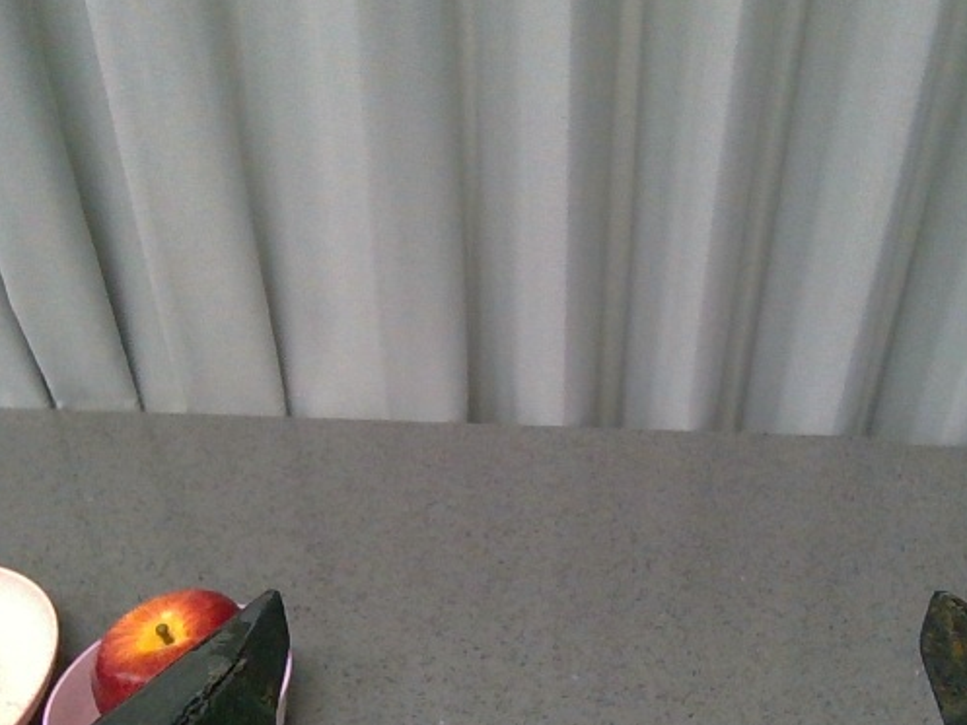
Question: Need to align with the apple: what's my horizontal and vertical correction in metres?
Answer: 0.179 m left and 0.194 m down

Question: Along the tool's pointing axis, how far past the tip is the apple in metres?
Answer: ~0.200 m

